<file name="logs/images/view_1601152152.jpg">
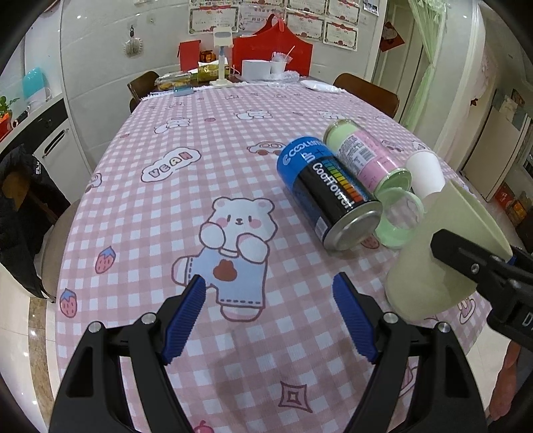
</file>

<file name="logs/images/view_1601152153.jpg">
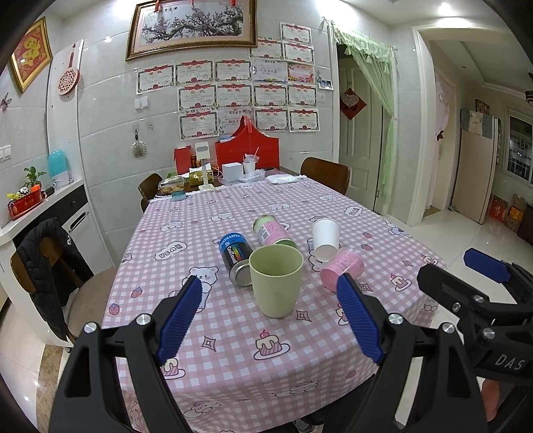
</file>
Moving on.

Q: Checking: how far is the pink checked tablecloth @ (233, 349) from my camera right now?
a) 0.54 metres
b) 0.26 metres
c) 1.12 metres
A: b)
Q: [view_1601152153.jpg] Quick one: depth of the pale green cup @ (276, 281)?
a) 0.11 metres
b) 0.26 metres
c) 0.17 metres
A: b)
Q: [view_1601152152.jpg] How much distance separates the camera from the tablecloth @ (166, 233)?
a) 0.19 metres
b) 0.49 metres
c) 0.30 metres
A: a)
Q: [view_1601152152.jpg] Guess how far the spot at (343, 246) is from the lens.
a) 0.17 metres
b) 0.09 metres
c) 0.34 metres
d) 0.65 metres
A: a)
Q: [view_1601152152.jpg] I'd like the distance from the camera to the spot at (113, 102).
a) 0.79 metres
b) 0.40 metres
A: a)
